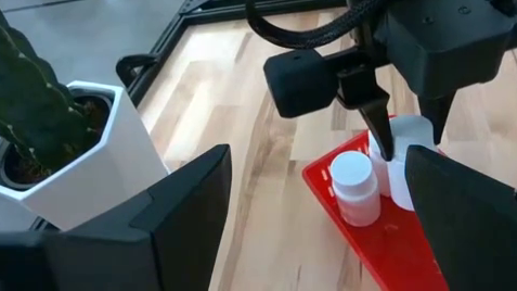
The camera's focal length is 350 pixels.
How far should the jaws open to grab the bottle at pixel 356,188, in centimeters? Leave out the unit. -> 3.9
